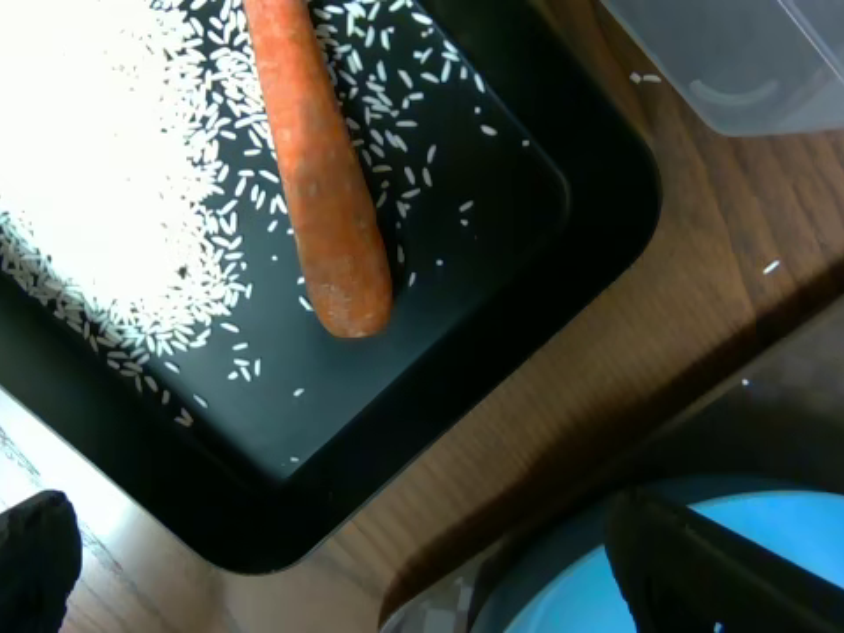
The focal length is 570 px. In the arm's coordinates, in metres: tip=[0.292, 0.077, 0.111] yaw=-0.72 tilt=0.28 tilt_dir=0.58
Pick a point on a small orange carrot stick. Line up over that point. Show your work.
Small orange carrot stick: pixel (319, 176)
Where the gripper would land: (312, 348)
Error right in the picture: about 0.002 m
Error up in the picture: about 0.060 m
Picture right, in the arm's axes = (cos(yaw), sin(yaw)) = (cos(-0.72), sin(-0.72)) = (0.752, -0.659)
Picture up, in the arm's axes = (-sin(yaw), cos(yaw)) = (0.659, 0.752)
Move = error right * picture right + error up * picture up = 0.002 * (0.752, -0.659) + 0.060 * (0.659, 0.752) = (0.041, 0.044) m
Target = tip + move = (0.292, 0.077) + (0.041, 0.044) = (0.333, 0.121) m
Distance to move = sqrt(0.041^2 + 0.044^2) = 0.060 m
Lined up to begin with (within 0.02 m)? 0.060 >= 0.02, so no
